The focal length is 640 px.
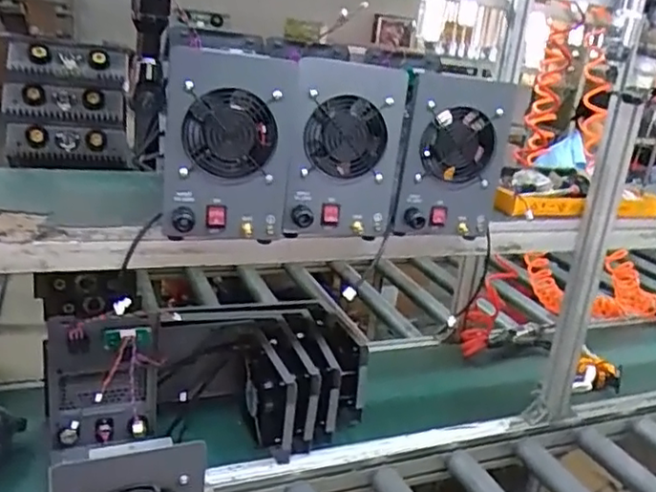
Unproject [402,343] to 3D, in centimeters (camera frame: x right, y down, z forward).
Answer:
(18.4, 24.0, 156.7)

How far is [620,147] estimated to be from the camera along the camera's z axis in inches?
40.59

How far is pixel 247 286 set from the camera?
227.0cm

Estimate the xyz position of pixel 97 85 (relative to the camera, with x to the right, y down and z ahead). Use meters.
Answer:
(-0.533, -0.373, 1.507)

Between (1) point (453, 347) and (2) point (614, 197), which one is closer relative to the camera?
(2) point (614, 197)

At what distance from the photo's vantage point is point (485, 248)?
1051 millimetres

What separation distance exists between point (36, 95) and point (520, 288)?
151.6 cm

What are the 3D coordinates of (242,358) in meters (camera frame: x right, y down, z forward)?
(-0.165, 0.217, 1.240)

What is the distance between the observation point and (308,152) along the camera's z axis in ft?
2.897

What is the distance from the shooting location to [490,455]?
1.221 meters

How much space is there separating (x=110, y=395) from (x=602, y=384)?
1.007 meters

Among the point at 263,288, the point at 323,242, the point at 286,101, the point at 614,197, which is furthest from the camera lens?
the point at 263,288

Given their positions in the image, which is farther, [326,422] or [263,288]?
[263,288]

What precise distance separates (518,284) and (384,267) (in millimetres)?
449

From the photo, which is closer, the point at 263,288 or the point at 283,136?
the point at 283,136

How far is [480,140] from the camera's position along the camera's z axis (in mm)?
894

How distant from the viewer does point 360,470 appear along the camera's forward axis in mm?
1105

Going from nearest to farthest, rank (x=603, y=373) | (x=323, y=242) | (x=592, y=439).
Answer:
(x=323, y=242) → (x=592, y=439) → (x=603, y=373)

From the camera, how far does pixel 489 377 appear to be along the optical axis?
4.663ft

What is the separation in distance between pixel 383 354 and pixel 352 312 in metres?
0.724

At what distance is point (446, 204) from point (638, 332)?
1093 mm

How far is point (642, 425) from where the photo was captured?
4.450 ft

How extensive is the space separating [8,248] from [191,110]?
0.979ft
